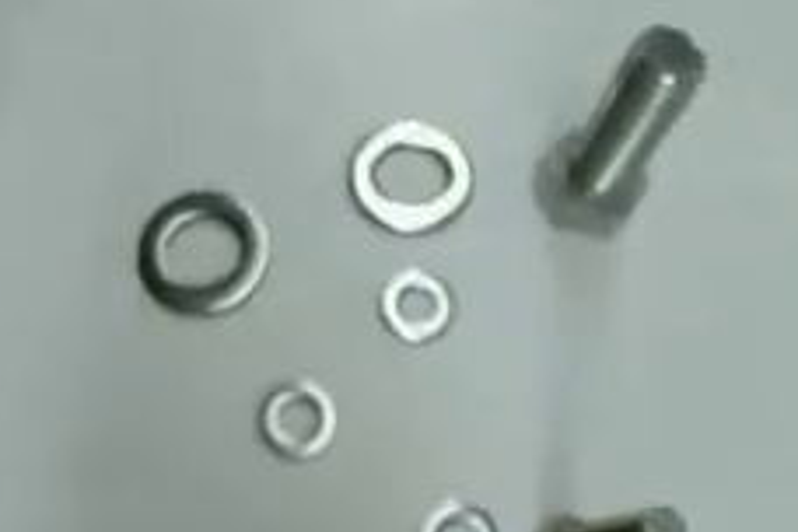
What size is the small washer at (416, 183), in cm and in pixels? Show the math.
Actual span ~ 3.3 cm
Endpoints: (370, 137), (449, 216)
Span in pixels = sqrt((449 - 370)**2 + (216 - 137)**2) = 112 px
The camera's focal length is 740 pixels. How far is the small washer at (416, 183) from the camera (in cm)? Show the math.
Depth = focal length * actual span / span in pixels = 740 * 3.3 / 112 = 21.8 cm
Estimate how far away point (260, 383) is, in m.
0.19
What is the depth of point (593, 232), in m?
0.21
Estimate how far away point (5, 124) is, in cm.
21.3
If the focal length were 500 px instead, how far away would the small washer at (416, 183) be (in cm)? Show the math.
Depth = focal length * actual span / span in pixels = 500 * 3.3 / 112 = 14.7 cm
